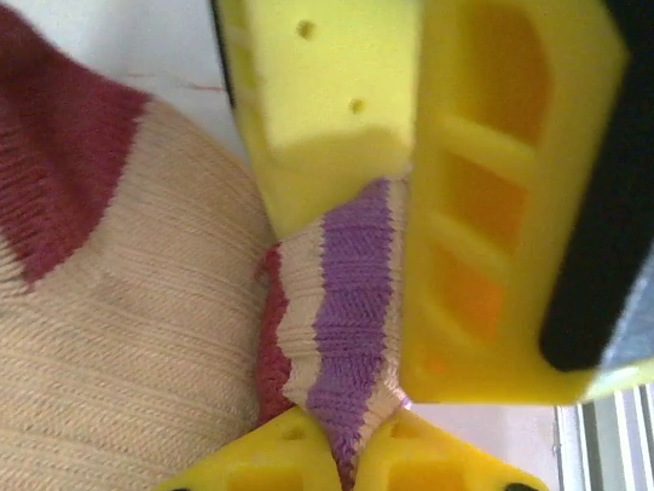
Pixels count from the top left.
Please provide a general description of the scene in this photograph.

The photograph is a close-up of ribbed knitted fabric items, which appear to be socks, on a pale surface. A striped piece is held near the tips of a yellow gripper at the bottom edge, while a larger piece lies on the left. Yellow structures with black edges occupy the upper centre and right of the view.

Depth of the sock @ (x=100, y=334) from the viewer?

Roughly 0.087 meters

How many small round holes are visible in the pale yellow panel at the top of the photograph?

There are two small round holes visible.

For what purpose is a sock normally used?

Covering and warming the foot.

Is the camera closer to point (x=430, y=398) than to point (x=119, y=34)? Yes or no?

Yes

